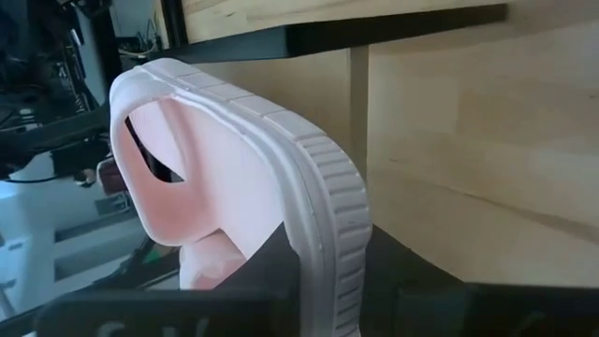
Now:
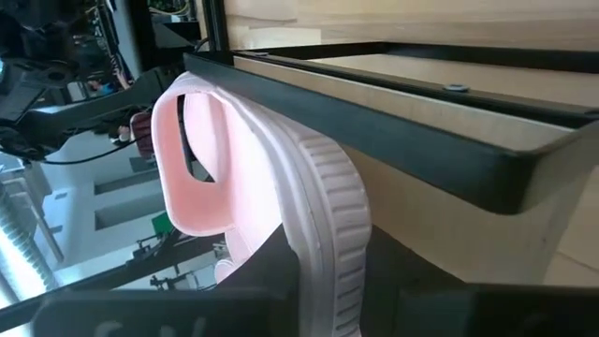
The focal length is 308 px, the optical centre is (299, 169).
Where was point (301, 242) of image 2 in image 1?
moved
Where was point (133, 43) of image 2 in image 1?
[99, 74]
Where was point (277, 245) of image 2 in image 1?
on the gripper
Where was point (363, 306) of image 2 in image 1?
on the gripper
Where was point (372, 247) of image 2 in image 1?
on the gripper
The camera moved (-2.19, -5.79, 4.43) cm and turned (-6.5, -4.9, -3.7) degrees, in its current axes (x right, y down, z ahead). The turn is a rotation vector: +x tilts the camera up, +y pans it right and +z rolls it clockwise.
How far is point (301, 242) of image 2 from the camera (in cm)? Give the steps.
Match in image 1: it moved, so can't triangulate
Depth ≈ 7.9 cm
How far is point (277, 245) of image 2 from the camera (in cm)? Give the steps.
Match in image 1: it moves with the camera, so can't triangulate
Depth ≈ 7.8 cm
